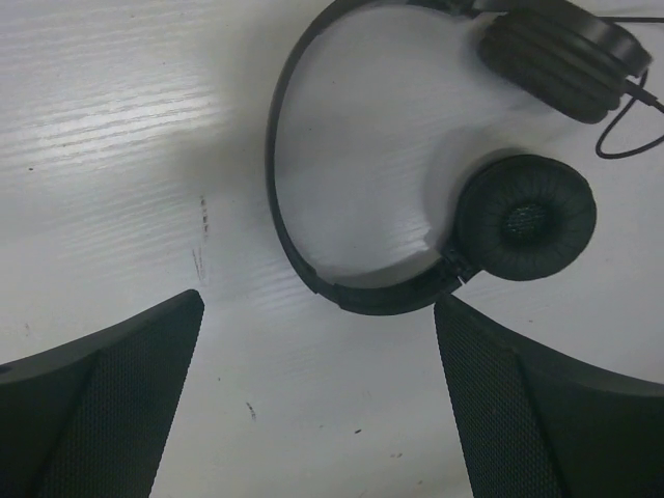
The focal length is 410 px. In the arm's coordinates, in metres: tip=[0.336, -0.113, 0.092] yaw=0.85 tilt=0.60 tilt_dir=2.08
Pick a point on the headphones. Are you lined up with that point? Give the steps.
Headphones: at (526, 210)
Going straight down, the gripper lands at: (291, 240)
Offset right in the picture ≈ 0.119 m
Offset up in the picture ≈ 0.017 m
Picture right, in the arm's axes = (cos(yaw), sin(yaw)) = (cos(0.85), sin(0.85)) = (0.660, 0.751)
Picture up, in the arm's axes = (-sin(yaw), cos(yaw)) = (-0.751, 0.660)
Move = offset right * picture right + offset up * picture up = 0.119 * (0.660, 0.751) + 0.017 * (-0.751, 0.660) = (0.066, 0.101) m
Target = tip + move = (0.336, -0.113) + (0.066, 0.101) = (0.402, -0.012) m
Length of the move = sqrt(0.066^2 + 0.101^2) = 0.121 m
Lined up (within 0.02 m)? 0.121 >= 0.02, so no
